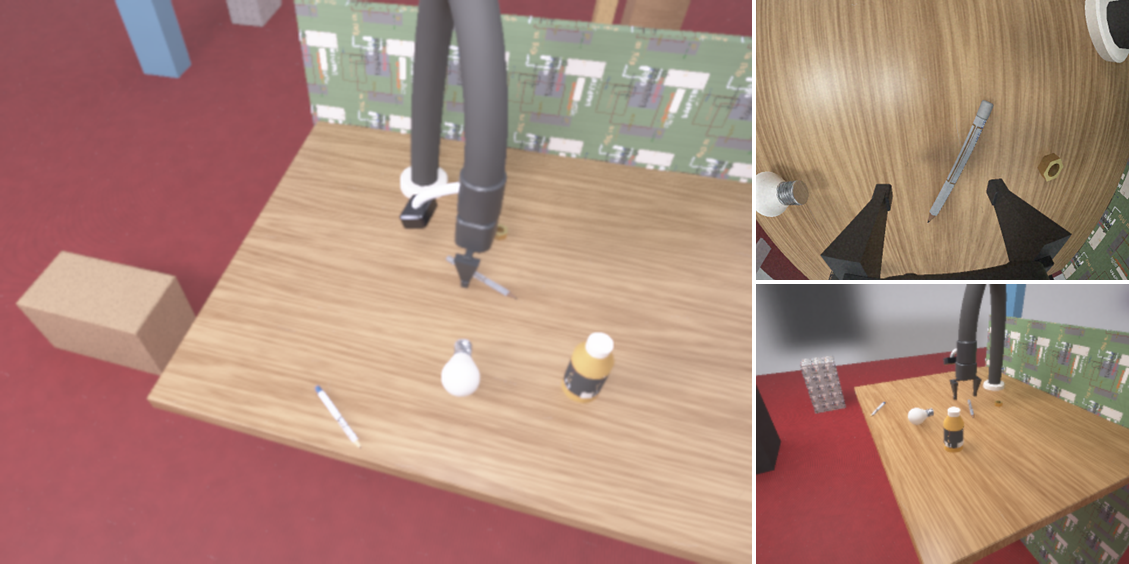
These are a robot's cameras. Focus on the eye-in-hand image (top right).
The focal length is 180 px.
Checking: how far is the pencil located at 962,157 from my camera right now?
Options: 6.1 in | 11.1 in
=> 6.1 in
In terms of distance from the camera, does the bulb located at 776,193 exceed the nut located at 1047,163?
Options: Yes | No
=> No
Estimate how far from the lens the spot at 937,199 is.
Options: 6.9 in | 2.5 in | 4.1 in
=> 6.9 in
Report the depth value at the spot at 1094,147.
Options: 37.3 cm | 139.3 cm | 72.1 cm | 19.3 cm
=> 19.3 cm
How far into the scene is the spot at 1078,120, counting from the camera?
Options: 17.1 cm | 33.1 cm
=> 17.1 cm
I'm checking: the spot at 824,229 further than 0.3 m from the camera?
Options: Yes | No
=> No
